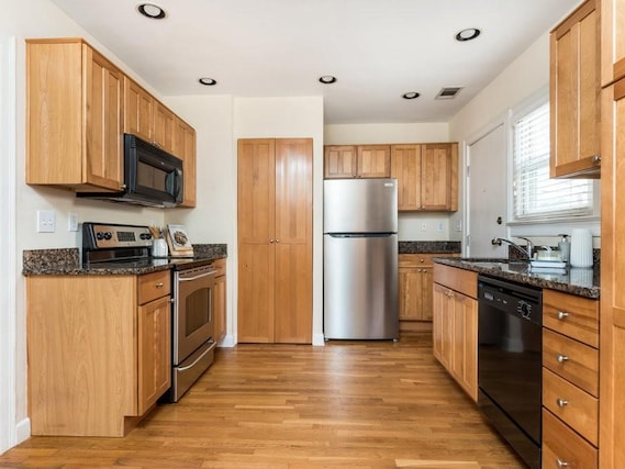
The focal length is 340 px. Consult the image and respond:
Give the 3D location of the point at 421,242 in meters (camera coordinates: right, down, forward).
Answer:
(1.40, 0.10, 4.47)

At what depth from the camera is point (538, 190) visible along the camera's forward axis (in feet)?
8.63

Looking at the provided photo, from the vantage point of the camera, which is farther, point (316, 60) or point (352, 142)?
point (352, 142)

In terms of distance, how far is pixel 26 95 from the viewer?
1.83 metres

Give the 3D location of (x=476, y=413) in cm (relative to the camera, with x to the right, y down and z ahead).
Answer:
(101, 111, 216)

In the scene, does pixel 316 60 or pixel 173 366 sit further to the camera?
pixel 316 60

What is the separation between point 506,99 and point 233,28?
2320mm

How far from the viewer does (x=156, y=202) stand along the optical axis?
2700 millimetres

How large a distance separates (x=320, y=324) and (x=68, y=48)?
2.96 meters

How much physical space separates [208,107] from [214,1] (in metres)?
1.54

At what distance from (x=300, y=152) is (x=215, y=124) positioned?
919 millimetres

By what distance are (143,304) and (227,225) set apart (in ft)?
5.52

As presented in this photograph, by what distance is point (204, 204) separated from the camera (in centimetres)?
351

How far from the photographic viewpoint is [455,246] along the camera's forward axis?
428cm

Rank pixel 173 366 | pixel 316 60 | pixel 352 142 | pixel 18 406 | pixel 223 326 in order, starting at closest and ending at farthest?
pixel 18 406
pixel 173 366
pixel 316 60
pixel 223 326
pixel 352 142

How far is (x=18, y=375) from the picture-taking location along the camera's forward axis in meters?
1.76

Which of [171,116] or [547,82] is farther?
[171,116]

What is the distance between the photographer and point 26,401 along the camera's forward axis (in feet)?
5.94

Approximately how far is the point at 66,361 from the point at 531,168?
3378 mm

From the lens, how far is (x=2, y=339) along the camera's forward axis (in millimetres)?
1692

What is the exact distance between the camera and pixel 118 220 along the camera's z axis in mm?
2707

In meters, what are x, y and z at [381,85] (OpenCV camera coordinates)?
(0.65, -1.42, 3.29)

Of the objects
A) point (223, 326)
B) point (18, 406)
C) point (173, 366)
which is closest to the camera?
point (18, 406)
